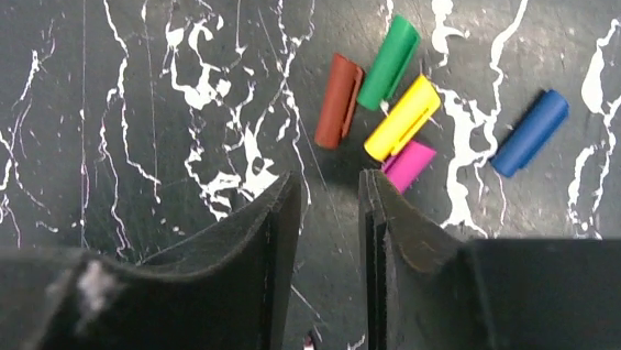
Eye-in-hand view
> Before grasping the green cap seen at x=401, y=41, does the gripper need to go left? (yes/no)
No
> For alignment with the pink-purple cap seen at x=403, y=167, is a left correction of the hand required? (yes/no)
No
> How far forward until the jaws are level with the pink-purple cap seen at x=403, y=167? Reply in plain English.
2.8 centimeters more.
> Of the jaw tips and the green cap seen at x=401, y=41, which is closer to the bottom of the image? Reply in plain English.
The jaw tips are nearer the bottom of the image than the green cap seen at x=401, y=41.
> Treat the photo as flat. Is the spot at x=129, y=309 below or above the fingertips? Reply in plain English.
In the photo, the spot at x=129, y=309 is below the fingertips.
